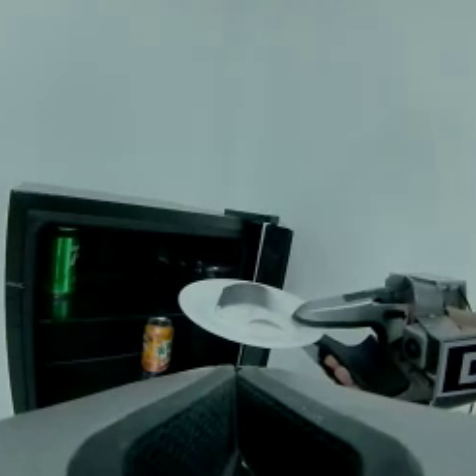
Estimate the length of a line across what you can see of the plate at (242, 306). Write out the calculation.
Actual span: about 15.1 cm
Edge pixels: (178, 299), (327, 329)
Span in the image = sqrt((327 - 178)^2 + (329 - 299)^2) = 152 px
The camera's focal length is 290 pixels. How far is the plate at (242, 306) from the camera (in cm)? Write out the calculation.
Distance from the camera = focal length * actual span / span in the image = 290 * 15.1 / 152 = 28.8 cm
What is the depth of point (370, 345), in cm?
27.7
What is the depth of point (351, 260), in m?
0.733
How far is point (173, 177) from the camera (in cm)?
80.8
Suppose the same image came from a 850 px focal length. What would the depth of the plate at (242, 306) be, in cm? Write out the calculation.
Distance from the camera = focal length * actual span / span in the image = 850 * 15.1 / 152 = 84.4 cm
